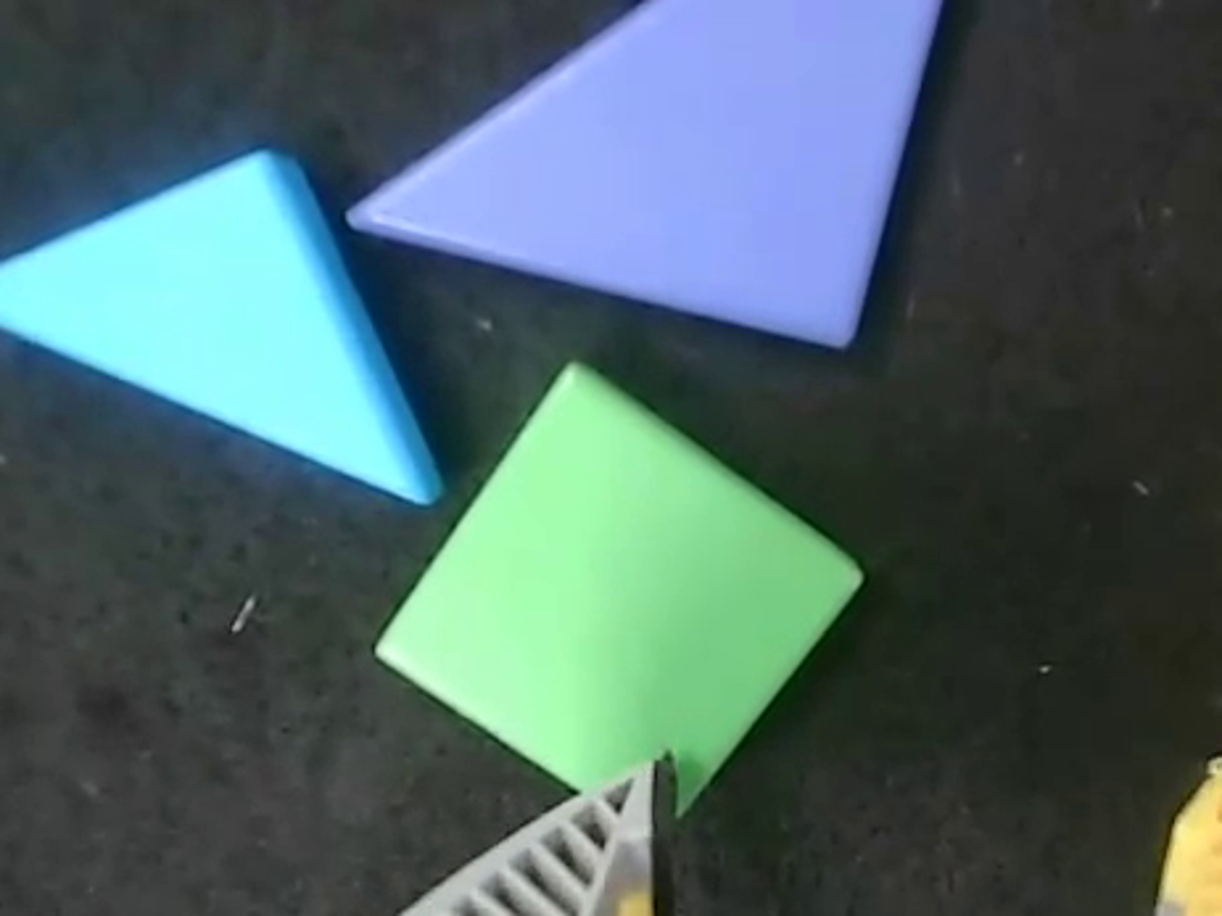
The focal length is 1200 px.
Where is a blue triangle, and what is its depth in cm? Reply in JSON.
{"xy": [209, 296], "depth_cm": 10.9}
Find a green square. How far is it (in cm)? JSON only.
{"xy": [621, 605], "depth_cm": 11.7}
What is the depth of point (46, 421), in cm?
12.0
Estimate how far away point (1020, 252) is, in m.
0.12
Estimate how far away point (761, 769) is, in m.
0.13
